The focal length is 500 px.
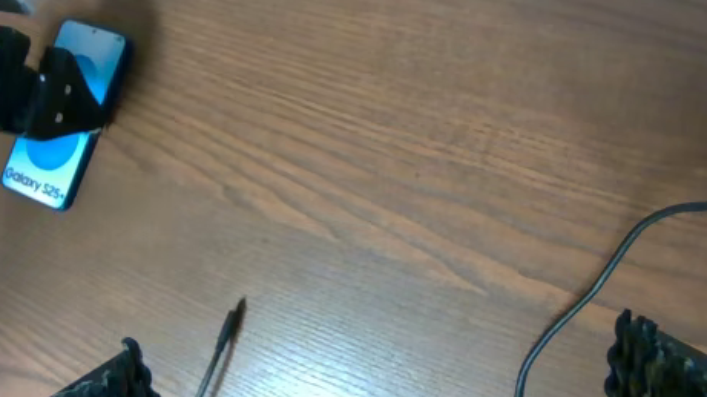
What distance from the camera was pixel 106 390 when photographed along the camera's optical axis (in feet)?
0.27

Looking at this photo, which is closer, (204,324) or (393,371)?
(393,371)

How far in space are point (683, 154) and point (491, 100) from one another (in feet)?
0.41

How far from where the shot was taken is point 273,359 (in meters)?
0.35

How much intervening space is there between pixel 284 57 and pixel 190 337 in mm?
225

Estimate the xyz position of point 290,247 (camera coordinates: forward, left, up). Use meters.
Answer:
(0.364, 0.045, -0.036)

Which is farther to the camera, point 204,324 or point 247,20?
point 247,20

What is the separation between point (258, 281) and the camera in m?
0.37

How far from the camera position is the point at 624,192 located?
0.31 metres

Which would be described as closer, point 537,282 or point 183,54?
point 537,282

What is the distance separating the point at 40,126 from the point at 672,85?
1.368ft

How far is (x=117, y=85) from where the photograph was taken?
0.42 metres

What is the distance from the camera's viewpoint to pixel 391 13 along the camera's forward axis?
37.0 centimetres

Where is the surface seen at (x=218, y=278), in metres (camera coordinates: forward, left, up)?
(0.375, 0.101, -0.060)

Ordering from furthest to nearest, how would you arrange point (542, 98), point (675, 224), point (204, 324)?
point (204, 324) → point (542, 98) → point (675, 224)

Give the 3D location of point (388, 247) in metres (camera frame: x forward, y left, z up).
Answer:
(0.345, -0.025, -0.034)

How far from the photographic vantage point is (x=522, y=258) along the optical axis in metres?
0.32

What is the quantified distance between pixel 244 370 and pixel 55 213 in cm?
21.4

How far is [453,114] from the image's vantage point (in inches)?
13.64

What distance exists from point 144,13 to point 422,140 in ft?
0.88

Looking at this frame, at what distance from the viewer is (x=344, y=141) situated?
0.36 meters

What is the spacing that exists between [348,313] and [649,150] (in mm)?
223

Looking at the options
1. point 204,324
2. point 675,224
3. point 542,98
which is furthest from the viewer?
point 204,324
